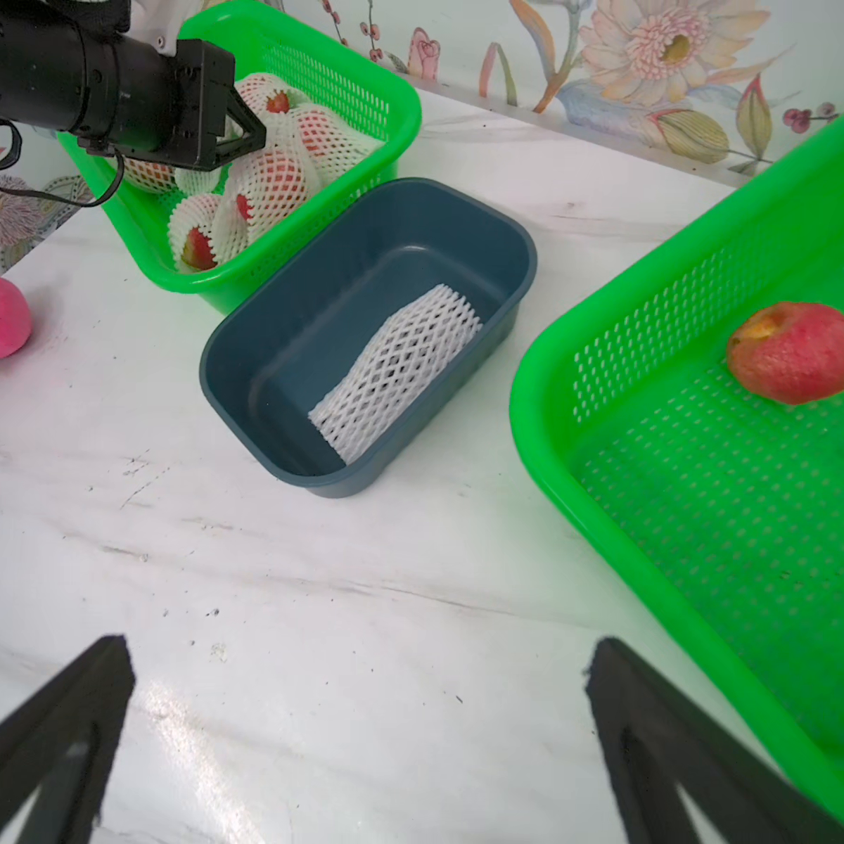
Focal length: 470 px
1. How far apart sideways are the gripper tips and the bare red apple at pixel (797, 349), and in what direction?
24.9 centimeters right
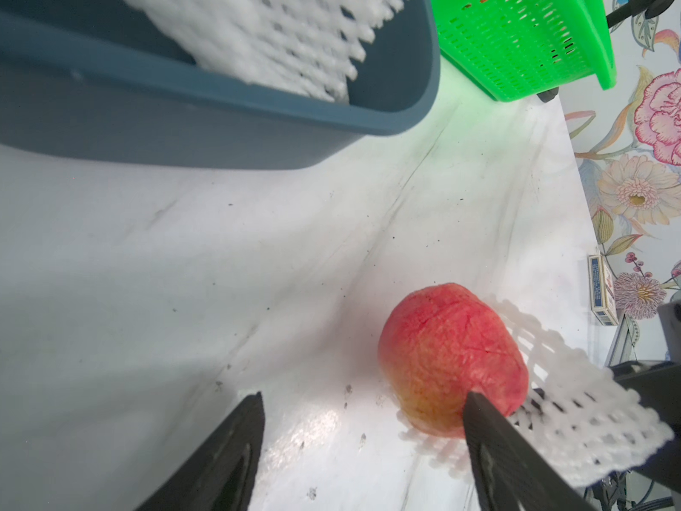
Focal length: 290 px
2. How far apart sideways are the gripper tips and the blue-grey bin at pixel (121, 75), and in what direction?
3.9 centimeters left
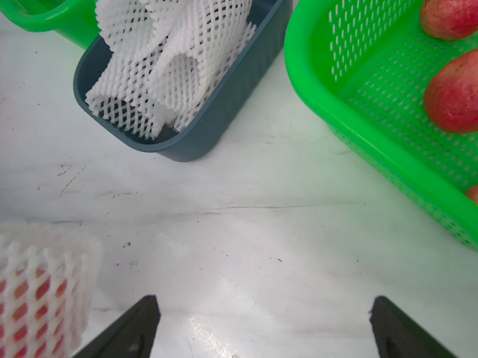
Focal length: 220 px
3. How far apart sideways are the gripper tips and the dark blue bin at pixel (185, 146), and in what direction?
7.5 centimeters left
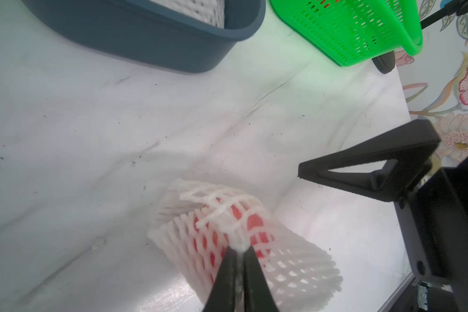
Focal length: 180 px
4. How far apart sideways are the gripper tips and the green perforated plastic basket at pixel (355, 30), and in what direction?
15.5 centimeters right
